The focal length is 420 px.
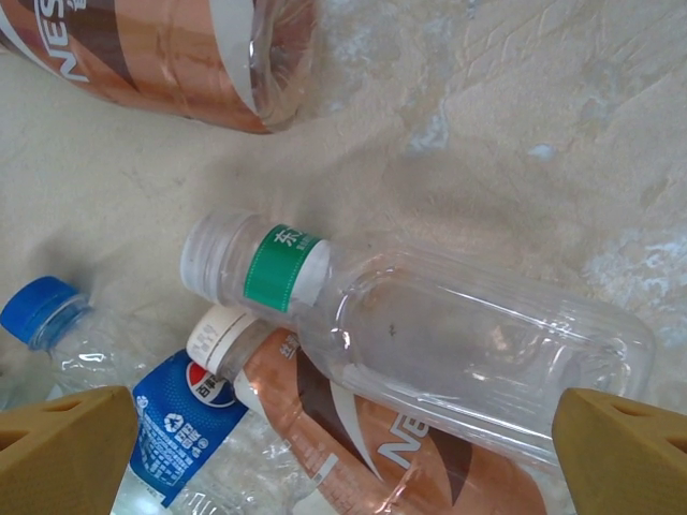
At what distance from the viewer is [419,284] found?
5.39 inches

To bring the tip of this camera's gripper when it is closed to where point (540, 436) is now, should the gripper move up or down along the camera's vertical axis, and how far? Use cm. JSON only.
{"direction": "down", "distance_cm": 2.4}

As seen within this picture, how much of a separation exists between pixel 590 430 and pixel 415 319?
0.061 metres

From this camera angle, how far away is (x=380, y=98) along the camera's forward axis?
0.179m

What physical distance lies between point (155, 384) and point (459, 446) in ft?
0.403

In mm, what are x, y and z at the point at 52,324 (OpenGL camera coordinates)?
(-128, -31, -186)

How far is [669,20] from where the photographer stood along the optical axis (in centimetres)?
16.2

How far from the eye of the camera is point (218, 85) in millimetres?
126

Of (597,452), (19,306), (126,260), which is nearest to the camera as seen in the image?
(597,452)

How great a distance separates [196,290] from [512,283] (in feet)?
0.390

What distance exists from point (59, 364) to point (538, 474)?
0.232 metres

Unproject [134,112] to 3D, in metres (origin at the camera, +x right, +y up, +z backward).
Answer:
(-0.094, 0.065, -0.192)

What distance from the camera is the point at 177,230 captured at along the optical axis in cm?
20.1

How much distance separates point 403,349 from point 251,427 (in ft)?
0.300

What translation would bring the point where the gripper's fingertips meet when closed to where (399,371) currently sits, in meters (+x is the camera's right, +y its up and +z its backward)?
(0.019, -0.005, -0.045)

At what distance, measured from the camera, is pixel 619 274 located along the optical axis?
0.183m

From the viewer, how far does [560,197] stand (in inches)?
7.07

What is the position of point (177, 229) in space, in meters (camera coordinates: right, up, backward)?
(-0.078, 0.012, -0.201)

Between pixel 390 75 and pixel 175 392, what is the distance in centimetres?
15.8

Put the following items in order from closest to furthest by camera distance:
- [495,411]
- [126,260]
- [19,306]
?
[495,411] < [19,306] < [126,260]

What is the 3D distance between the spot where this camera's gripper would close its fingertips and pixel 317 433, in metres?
0.076

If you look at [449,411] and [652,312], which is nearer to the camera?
[449,411]

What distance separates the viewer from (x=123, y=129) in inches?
7.63

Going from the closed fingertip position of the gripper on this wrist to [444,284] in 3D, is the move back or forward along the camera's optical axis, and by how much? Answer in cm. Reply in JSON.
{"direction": "forward", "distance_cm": 4.2}

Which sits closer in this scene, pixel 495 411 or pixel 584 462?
pixel 584 462

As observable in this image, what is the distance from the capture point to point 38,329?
184 millimetres

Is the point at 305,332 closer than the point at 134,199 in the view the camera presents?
Yes
